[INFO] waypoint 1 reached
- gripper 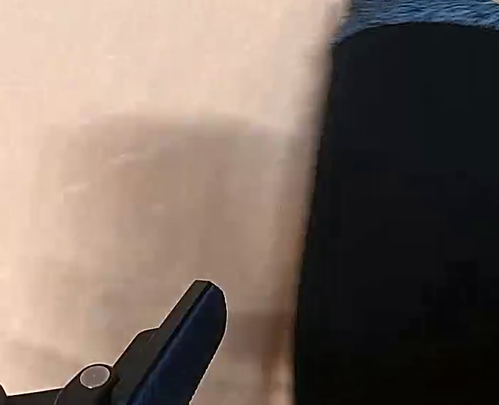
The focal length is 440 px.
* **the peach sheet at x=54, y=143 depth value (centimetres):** 18.7
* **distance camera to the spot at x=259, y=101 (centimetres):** 19.7
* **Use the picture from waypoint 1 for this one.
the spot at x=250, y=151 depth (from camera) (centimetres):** 19.7
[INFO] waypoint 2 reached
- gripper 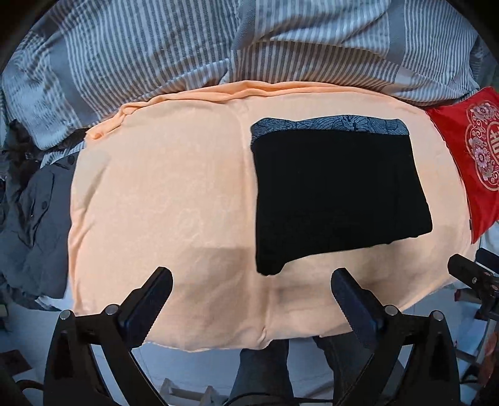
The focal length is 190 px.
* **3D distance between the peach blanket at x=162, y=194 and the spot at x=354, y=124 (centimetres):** 31.7
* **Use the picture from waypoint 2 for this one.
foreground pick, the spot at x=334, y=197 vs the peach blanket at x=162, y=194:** spot at x=334, y=197
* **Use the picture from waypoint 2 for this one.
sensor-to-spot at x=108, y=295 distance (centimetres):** 25.5
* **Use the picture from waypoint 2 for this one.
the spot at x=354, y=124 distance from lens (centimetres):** 22.9
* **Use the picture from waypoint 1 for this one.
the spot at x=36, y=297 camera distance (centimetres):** 18.5
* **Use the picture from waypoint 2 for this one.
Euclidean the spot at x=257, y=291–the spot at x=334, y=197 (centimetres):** 17.5
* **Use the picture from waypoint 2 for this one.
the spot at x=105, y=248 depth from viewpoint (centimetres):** 27.0
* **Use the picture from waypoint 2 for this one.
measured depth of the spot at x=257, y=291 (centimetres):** 27.6
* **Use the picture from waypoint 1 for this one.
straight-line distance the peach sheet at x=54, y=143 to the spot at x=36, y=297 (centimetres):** 6.8
